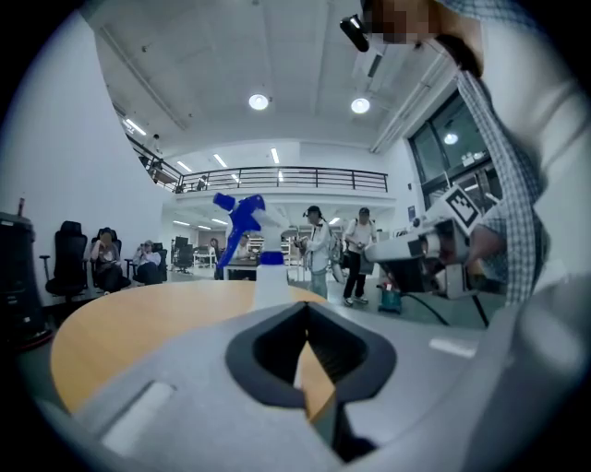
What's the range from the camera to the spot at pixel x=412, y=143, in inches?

That's 100.3in.

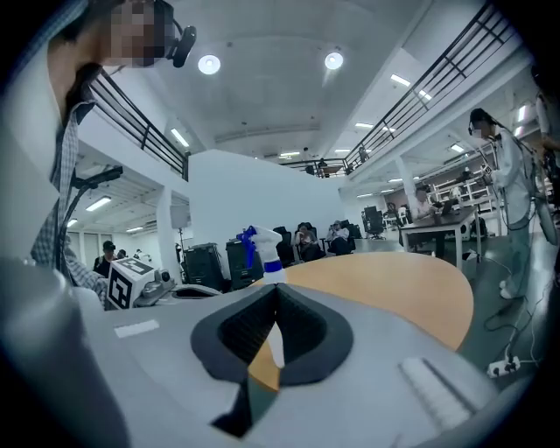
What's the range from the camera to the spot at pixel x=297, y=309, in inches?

That's 3.1in.

